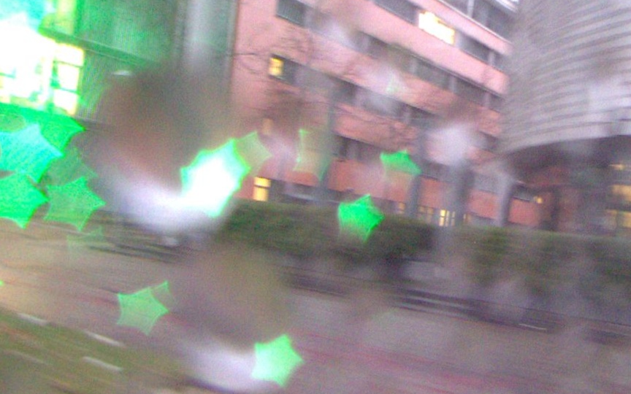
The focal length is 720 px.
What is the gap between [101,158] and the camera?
37.1 meters

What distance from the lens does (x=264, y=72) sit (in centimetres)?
4368

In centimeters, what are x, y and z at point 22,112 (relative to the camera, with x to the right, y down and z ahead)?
(-1215, -336, 3464)

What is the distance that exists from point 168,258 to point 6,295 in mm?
7236

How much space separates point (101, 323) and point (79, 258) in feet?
26.8

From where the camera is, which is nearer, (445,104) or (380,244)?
(380,244)

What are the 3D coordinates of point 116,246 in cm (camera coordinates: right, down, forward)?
(-515, 134, 2080)

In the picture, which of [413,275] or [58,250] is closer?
[413,275]

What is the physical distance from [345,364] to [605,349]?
166 inches

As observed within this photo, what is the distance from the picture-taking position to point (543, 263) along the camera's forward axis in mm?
11269

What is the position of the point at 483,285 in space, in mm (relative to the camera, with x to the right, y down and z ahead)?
(2907, 1485, 12258)

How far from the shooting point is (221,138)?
137ft

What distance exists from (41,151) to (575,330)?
29.5 metres

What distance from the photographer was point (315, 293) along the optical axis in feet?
44.4

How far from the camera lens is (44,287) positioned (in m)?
11.0

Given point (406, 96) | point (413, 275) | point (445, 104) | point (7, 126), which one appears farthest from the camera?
point (445, 104)

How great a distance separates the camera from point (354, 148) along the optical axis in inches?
1955

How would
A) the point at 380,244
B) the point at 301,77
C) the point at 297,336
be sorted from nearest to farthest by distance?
the point at 297,336
the point at 380,244
the point at 301,77

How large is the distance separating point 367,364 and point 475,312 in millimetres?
4981

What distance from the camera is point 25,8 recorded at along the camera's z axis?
18.2 ft

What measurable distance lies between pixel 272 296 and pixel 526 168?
1334 centimetres

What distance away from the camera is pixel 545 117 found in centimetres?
1732
